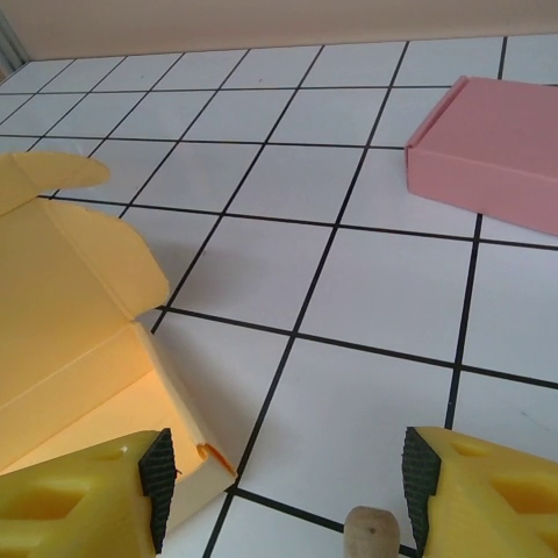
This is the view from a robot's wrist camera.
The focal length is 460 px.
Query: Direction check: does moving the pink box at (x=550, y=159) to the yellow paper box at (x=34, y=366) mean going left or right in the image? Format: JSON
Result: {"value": "left"}
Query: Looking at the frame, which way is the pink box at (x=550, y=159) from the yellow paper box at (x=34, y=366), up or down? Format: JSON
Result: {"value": "up"}
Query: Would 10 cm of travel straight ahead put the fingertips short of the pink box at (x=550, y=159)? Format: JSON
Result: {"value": true}
